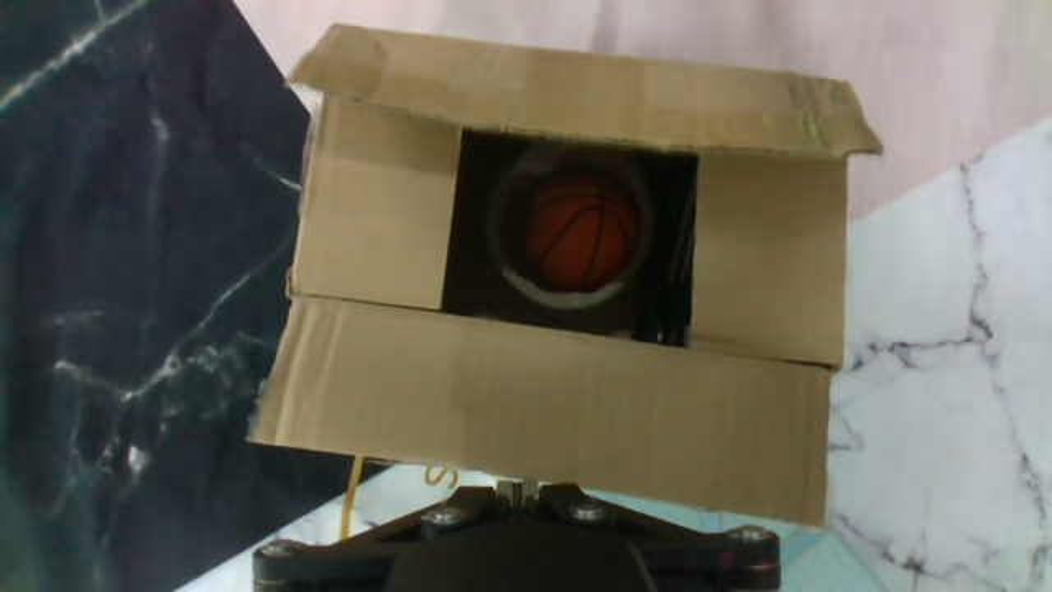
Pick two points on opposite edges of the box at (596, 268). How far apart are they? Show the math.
Real size ≈ 20.4 cm
Endpoints: (301, 224), (842, 305)
Apparent size = √((842 - 301)² + (305 - 224)²) = 547 px
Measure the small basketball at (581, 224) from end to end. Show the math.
Real size ≈ 5.9 cm
Endpoints: (581, 175), (581, 291)
Apparent size = 291 - 175 = 116 px
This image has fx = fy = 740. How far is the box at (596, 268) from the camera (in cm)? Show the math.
Distance from the camera = focal length · real size / apparent size = 740 · 20.4 / 547 = 27.6 cm
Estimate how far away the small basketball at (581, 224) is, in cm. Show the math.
Distance from the camera = focal length · real size / apparent size = 740 · 5.9 / 116 = 37.6 cm
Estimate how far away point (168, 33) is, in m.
0.434
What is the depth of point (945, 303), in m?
0.417
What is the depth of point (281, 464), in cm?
42.8
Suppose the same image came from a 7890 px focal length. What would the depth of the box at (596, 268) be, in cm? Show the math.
Distance from the camera = focal length · real size / apparent size = 7890 · 20.4 / 547 = 294.3 cm
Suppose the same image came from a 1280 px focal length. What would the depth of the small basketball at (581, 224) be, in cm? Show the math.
Distance from the camera = focal length · real size / apparent size = 1280 · 5.9 / 116 = 65.1 cm
